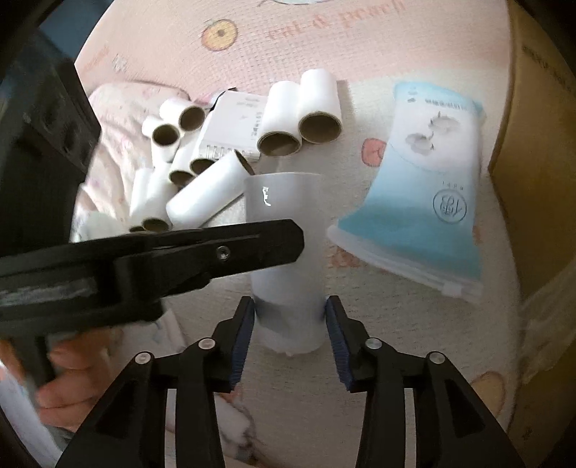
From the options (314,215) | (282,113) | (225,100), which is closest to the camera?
(314,215)

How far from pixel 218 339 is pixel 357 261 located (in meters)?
0.102

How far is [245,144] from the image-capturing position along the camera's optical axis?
0.688ft

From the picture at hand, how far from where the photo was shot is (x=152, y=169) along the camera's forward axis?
0.277 meters

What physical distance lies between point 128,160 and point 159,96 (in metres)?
0.141

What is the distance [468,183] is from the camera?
9.4 centimetres

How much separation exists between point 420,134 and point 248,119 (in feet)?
0.604

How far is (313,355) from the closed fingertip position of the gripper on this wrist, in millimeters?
43

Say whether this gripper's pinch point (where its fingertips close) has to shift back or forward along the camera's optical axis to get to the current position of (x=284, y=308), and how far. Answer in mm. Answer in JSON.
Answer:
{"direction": "back", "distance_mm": 26}

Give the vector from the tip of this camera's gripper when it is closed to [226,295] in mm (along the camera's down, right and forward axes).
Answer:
(8, -51, 42)

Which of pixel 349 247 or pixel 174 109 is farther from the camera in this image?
pixel 174 109

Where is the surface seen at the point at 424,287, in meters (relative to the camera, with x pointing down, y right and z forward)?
(0.029, 0.086, 0.119)

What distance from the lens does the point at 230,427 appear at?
11.6 cm

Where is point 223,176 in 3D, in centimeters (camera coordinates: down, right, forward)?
(-5.8, -5.9, 18.9)

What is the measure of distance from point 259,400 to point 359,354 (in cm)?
11.2

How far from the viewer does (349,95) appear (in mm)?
203

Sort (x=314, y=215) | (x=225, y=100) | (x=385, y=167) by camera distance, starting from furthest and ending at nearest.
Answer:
(x=225, y=100), (x=385, y=167), (x=314, y=215)

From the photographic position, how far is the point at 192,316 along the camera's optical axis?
18.0 cm

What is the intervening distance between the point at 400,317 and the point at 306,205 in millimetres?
91

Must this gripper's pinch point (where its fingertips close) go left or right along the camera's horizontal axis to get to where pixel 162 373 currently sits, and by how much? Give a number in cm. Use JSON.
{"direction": "left", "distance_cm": 4.5}

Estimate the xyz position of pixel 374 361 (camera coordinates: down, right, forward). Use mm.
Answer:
(42, 30, 65)

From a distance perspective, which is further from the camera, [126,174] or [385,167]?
[126,174]

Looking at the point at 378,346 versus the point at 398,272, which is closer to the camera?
the point at 378,346

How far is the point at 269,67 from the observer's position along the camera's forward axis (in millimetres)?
240

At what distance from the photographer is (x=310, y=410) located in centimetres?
12.0

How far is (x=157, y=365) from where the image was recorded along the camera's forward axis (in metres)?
0.062

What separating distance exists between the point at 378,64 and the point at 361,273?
0.251 m
